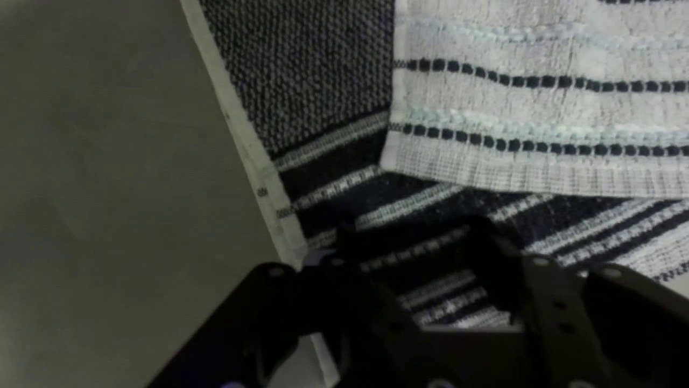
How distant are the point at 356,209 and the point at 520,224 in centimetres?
7.5

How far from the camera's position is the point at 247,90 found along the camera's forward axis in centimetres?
18.8

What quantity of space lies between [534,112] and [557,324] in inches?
4.51

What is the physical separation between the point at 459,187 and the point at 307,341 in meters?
0.099

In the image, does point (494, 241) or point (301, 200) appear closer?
point (494, 241)

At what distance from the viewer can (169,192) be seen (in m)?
0.188

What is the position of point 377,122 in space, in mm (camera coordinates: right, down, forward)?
(16, -34, 182)

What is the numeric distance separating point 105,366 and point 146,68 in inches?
5.60

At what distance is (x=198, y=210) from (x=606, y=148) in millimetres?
188

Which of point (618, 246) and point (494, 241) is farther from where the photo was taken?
point (618, 246)

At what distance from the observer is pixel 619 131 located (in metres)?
0.175

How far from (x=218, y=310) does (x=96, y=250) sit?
0.400 feet

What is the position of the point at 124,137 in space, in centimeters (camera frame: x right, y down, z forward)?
(-10.5, -2.8, 19.0)

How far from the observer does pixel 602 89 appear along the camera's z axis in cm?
17.6

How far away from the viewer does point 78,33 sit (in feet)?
0.634

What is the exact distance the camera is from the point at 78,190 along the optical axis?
18.9cm

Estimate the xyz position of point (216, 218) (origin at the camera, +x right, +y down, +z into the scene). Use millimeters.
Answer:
(-60, 11, 187)

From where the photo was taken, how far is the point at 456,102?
0.175 m

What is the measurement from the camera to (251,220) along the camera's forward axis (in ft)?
0.613

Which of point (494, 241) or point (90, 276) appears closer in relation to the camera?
point (494, 241)

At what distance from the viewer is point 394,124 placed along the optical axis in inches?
7.05
